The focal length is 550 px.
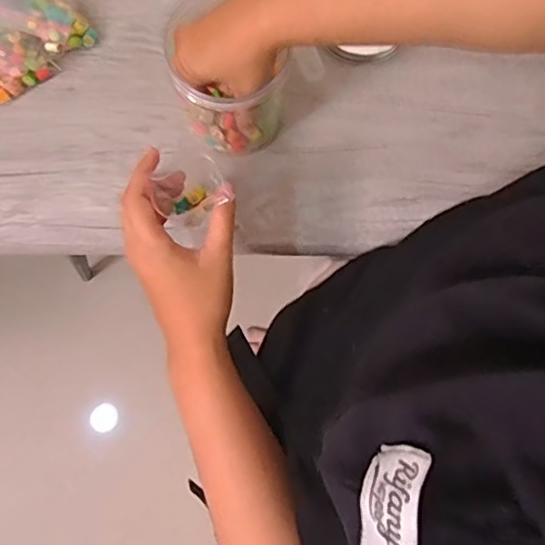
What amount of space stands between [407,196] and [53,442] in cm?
227.8

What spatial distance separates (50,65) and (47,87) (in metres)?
0.02

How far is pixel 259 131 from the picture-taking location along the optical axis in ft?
1.46

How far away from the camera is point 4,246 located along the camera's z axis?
1.515 ft

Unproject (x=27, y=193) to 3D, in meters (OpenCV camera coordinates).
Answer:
(-0.213, -0.070, 0.464)

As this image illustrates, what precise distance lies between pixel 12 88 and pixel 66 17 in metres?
0.08

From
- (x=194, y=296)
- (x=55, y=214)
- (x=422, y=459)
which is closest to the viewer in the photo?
(x=422, y=459)

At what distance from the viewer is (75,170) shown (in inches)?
18.39

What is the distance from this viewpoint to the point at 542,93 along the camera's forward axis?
0.49 meters

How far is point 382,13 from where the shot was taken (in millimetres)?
299

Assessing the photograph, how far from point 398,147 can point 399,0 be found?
0.673 feet

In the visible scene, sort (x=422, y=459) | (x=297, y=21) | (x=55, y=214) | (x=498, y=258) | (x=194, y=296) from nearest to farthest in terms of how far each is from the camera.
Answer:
(x=422, y=459) → (x=498, y=258) → (x=297, y=21) → (x=194, y=296) → (x=55, y=214)

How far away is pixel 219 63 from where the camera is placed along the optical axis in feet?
1.14

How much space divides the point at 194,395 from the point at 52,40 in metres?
0.34

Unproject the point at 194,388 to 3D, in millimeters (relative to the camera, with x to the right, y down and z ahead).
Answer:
(-49, 70, 354)

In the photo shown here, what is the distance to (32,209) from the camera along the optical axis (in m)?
0.46

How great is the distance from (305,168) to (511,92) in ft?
0.67

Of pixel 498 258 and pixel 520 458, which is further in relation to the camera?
pixel 498 258

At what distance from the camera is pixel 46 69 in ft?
1.55

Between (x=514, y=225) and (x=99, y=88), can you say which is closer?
(x=514, y=225)

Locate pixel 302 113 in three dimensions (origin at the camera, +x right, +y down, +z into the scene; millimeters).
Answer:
(27, -146, 484)

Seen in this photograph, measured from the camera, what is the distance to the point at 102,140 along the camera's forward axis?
0.47 meters

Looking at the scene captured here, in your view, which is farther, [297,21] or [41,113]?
[41,113]
